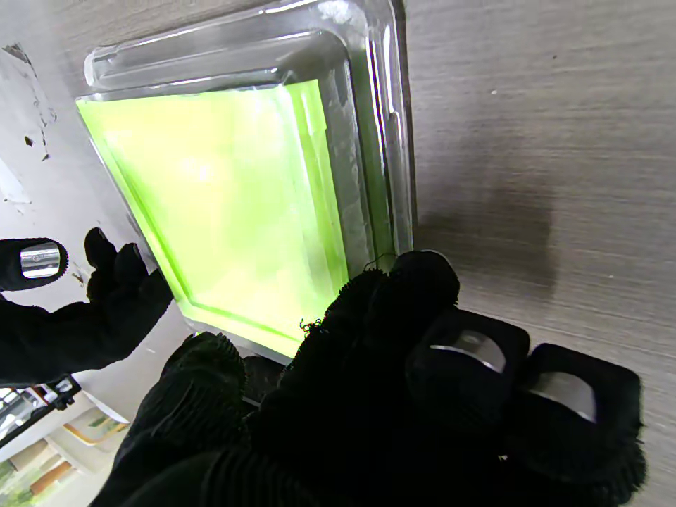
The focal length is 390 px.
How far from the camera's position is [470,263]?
0.442 feet

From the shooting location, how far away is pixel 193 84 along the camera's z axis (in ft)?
0.487

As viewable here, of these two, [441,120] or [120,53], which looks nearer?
[441,120]

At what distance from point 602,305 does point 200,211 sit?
165 mm

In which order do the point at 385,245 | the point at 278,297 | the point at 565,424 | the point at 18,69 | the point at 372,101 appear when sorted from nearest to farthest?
the point at 565,424 → the point at 372,101 → the point at 385,245 → the point at 278,297 → the point at 18,69

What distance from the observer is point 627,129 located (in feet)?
0.305

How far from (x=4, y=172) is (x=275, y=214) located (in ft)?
1.067

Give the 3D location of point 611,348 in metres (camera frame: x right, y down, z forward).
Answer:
(0.086, 0.030, 0.125)

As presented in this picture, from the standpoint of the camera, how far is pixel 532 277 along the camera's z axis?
12.6cm

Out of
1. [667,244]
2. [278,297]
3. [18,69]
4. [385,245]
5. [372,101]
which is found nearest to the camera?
[667,244]

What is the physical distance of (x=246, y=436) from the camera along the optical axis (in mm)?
93

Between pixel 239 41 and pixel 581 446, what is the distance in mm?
153

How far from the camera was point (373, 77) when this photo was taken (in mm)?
126

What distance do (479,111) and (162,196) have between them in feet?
0.468

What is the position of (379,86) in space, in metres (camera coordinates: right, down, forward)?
(0.013, -0.053, 0.127)

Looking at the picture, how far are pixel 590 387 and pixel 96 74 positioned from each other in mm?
222

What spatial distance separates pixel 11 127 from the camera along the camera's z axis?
0.268m

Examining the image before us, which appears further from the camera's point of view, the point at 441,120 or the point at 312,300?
the point at 312,300

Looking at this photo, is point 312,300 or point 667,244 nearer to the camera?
point 667,244

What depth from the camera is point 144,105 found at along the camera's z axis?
0.158m

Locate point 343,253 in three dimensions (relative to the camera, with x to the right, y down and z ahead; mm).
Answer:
(2, 0, 153)

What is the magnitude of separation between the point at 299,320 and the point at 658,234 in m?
0.135

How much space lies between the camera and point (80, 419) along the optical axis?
895 mm
